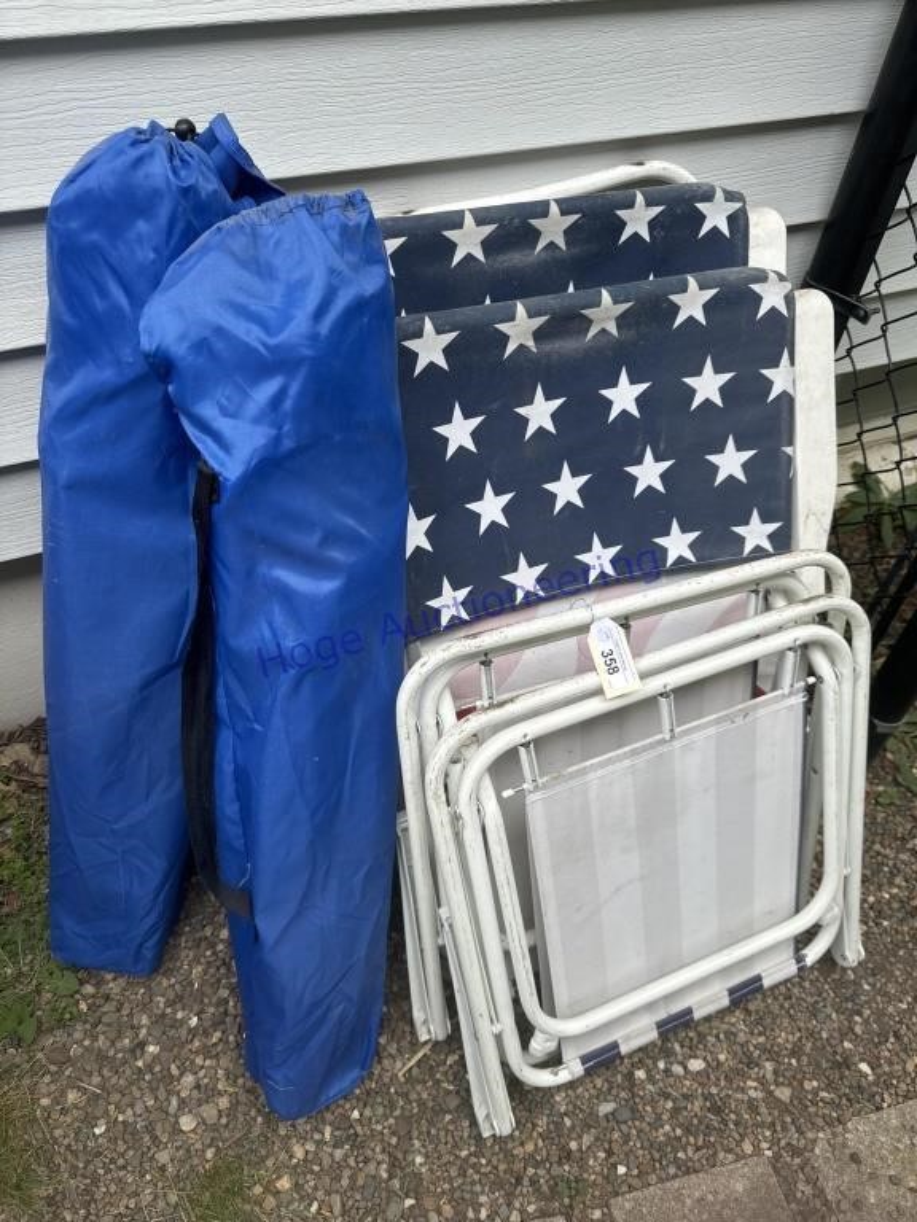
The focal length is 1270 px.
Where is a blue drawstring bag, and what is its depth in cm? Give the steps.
Position in the image: (295, 619)
Opposite edges: (282, 206), (314, 1109)
Apparent size = √((314 − 282)² + (1109 − 206)²) = 904 px
Physical size ≈ 78.9 cm
Depth = focal length × physical size ÷ apparent size = 1270 × 78.9 ÷ 904 = 110.8 cm
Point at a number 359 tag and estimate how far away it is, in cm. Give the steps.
Position in the image: (613, 657)
Opposite edges: (599, 619), (623, 692)
Apparent size = √((623 − 599)² + (692 − 619)²) = 77 px
Physical size ≈ 7.2 cm
Depth = focal length × physical size ÷ apparent size = 1270 × 7.2 ÷ 77 = 118.8 cm
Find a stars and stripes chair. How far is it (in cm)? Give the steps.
Position in the image: (565, 494)
Opposite edges: (483, 1124), (642, 194)
Apparent size = √((642 − 483)² + (1124 − 194)²) = 943 px
Physical size ≈ 94.6 cm
Depth = focal length × physical size ÷ apparent size = 1270 × 94.6 ÷ 943 = 127.4 cm
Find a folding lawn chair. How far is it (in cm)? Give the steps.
Position in the image: (561, 264)
Opposite edges: (421, 1035), (612, 169)
Apparent size = √((612 − 421)² + (1035 − 169)²) = 887 px
Physical size ≈ 91.7 cm
Depth = focal length × physical size ÷ apparent size = 1270 × 91.7 ÷ 887 = 131.3 cm
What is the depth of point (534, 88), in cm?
148.1
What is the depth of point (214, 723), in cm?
116.9
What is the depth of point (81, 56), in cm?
130.8
